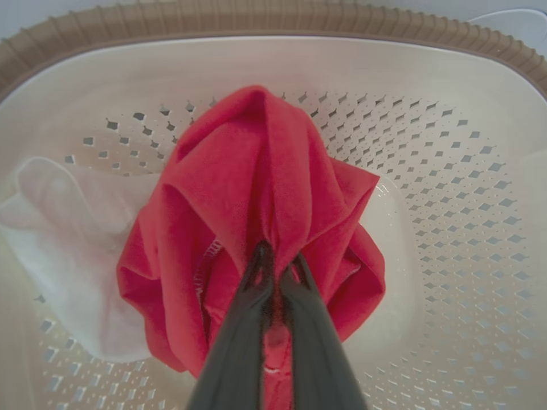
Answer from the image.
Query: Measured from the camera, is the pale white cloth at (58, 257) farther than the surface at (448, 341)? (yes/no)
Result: no
